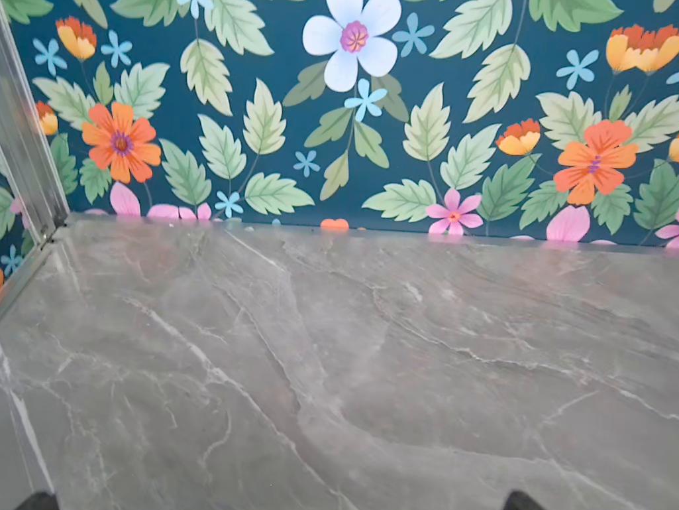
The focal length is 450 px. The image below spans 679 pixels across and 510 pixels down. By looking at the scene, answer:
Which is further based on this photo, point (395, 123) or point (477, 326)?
point (395, 123)

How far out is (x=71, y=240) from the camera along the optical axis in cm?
44.9

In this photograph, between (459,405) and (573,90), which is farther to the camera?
(573,90)

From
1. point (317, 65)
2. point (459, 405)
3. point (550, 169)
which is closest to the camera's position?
point (459, 405)

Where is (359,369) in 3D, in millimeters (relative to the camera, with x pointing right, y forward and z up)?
(13, 356, -86)

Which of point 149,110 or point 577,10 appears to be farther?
point 149,110

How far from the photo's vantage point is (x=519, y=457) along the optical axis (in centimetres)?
31.3

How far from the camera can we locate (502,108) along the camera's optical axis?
17.95 inches

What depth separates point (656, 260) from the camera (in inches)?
19.33

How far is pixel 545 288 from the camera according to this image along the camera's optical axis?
1.463ft

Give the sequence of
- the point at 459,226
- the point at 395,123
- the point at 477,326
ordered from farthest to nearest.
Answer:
the point at 459,226 → the point at 395,123 → the point at 477,326

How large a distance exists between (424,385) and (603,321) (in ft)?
0.597

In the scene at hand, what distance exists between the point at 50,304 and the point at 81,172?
6.96 inches

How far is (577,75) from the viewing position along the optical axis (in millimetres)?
440

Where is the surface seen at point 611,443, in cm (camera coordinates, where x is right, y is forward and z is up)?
(18.3, 32.9, -12.1)

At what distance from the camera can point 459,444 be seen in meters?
0.316

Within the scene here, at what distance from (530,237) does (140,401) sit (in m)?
0.441

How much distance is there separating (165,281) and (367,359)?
0.676 feet

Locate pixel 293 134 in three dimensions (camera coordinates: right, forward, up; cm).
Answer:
(-5.2, 46.6, 11.8)

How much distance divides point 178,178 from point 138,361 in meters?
0.223

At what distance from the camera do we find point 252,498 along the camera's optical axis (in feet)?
0.895

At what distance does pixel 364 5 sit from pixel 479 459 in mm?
354

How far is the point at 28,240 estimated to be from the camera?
0.503 meters
